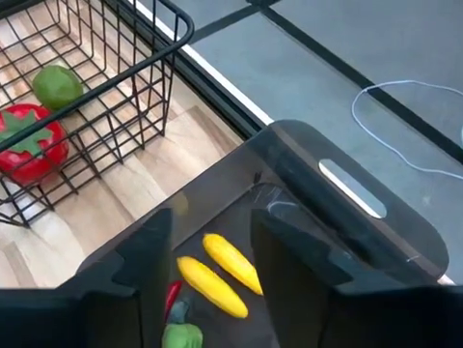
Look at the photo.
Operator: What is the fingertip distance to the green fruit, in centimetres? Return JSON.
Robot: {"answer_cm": 26.2}
